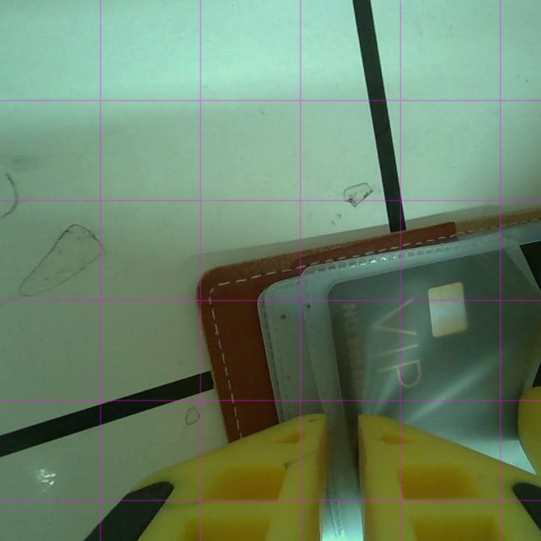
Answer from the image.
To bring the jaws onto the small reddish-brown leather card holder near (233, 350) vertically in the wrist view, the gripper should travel 0.02 metres up.
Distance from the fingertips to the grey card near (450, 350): 0.03 metres.
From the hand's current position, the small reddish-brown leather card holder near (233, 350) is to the left.
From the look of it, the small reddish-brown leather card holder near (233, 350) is 0.09 metres from the camera.
